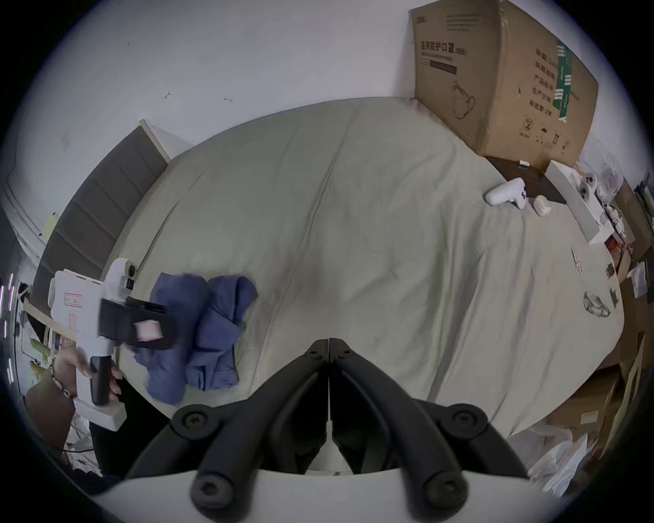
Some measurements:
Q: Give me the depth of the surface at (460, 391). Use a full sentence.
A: The camera's distance to the surface at (460, 391) comes out to 15.9 cm.
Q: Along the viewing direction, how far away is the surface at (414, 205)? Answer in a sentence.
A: The photo places the surface at (414, 205) at a depth of 30.5 cm.
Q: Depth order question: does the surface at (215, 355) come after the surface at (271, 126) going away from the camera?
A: No
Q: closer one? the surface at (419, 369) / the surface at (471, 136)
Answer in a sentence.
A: Looking at the surface at (419, 369) and the surface at (471, 136), the camera sits closer to the surface at (419, 369).
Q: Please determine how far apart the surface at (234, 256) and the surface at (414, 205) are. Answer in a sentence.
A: The estimated distance from the surface at (414, 205) to the surface at (234, 256) is 32.9 cm.
